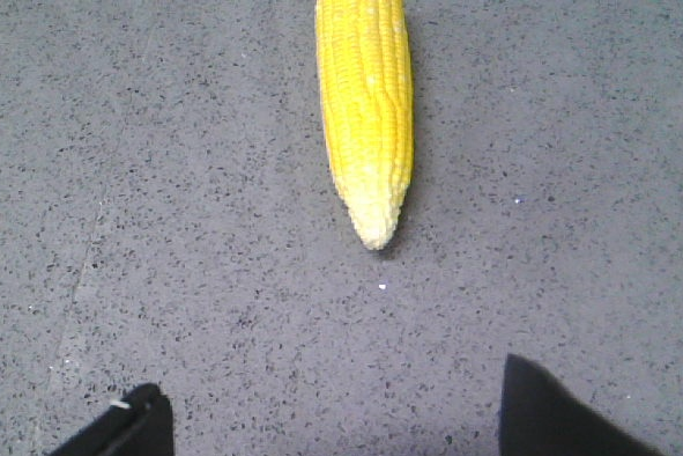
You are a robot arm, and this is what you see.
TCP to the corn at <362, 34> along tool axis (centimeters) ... 22
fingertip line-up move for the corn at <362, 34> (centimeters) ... 1 right, 8 up
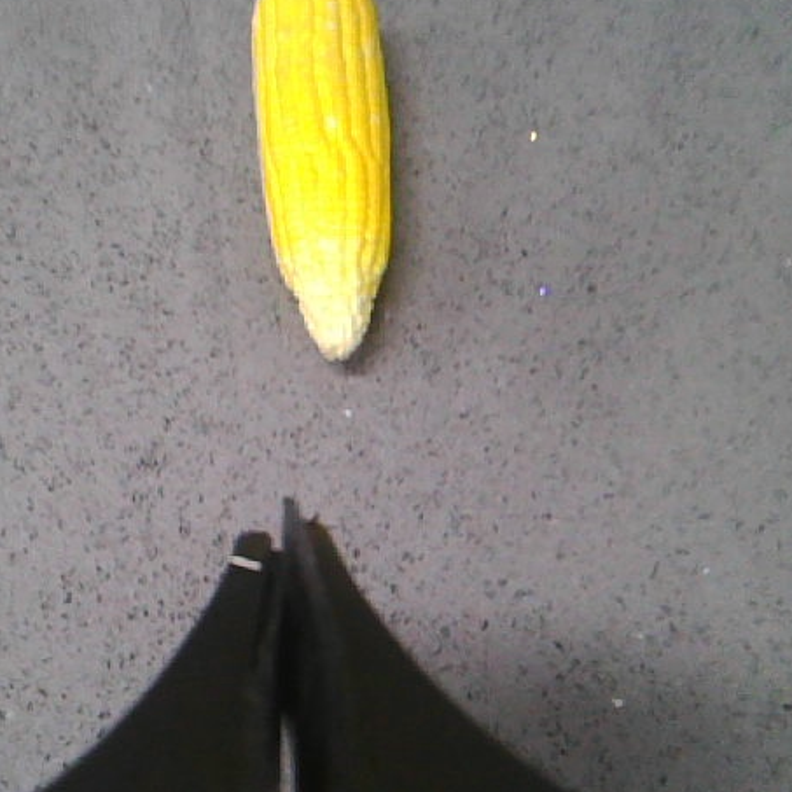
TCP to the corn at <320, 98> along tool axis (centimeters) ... 22
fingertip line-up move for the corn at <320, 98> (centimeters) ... 1 right, 5 up
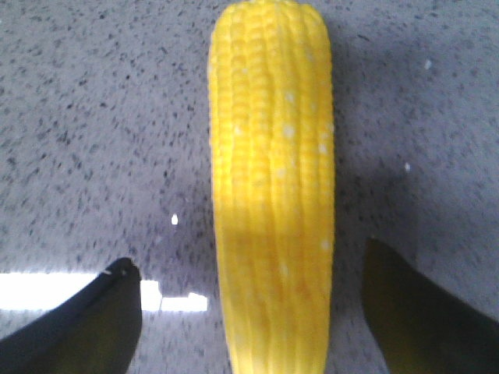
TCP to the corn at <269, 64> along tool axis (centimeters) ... 5
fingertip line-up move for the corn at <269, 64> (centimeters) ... 0 right, 6 up
